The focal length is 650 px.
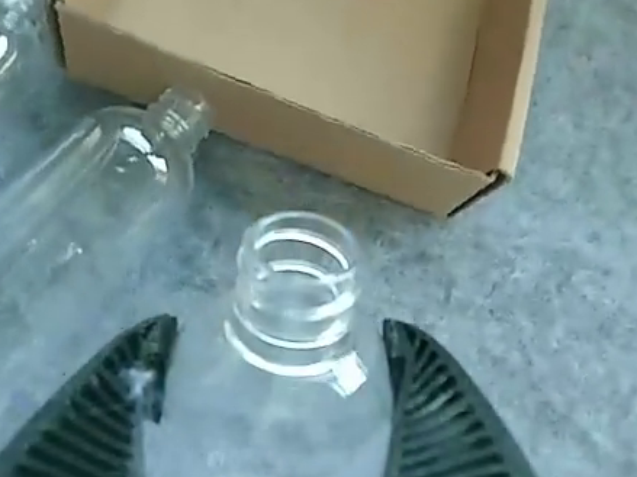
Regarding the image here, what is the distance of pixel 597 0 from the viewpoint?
302mm

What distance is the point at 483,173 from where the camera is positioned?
0.703ft

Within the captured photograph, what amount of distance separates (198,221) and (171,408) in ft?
0.328

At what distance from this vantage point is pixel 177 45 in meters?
0.238

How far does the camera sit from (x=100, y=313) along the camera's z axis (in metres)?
0.203

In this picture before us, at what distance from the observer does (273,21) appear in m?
0.252

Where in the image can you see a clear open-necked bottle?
(283,277)

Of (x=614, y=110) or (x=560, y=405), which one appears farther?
(x=614, y=110)

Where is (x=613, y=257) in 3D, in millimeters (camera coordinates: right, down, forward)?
(114, 7, 260)

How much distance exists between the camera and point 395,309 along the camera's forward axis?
0.229 m

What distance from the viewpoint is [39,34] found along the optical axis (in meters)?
0.212

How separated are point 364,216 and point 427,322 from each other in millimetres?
43

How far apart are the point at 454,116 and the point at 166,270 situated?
0.422ft

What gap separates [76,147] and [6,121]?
0.024m

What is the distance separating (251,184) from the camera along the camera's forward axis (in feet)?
0.754

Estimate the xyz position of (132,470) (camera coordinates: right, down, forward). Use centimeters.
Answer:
(-2.6, 3.3, 9.2)

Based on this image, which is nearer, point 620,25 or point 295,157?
point 295,157

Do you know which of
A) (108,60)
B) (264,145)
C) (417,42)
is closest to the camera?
(108,60)
